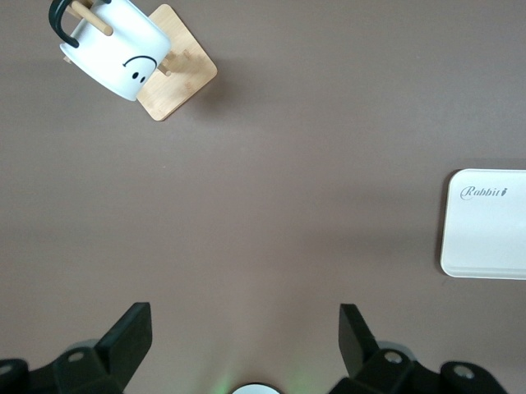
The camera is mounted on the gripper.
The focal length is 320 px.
1. Does pointing the jaws straight at the mug require an upward or a downward shift in the gripper camera image? Tell me briefly.
Direction: up.
2. What is the depth gap between the gripper fingertips and the mug, along the approach direction only? (Unit: inches) Tell me briefly.
About 7.8 in, forward only.
3. You're trying to reach the mug. Move left or right? Tell me briefly.
Confirmed: left.
